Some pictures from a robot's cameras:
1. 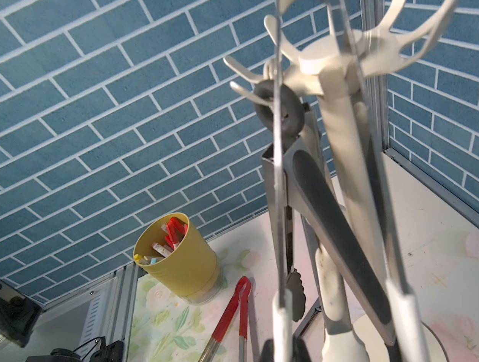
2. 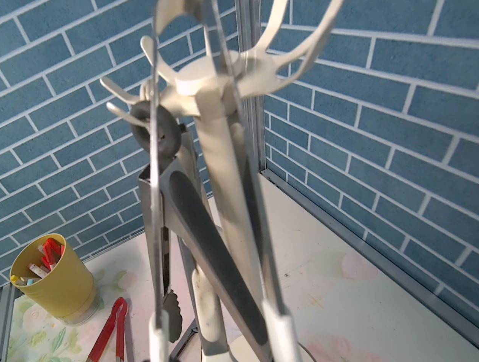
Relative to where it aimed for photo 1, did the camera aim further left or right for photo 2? right
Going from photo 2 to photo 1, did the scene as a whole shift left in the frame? no
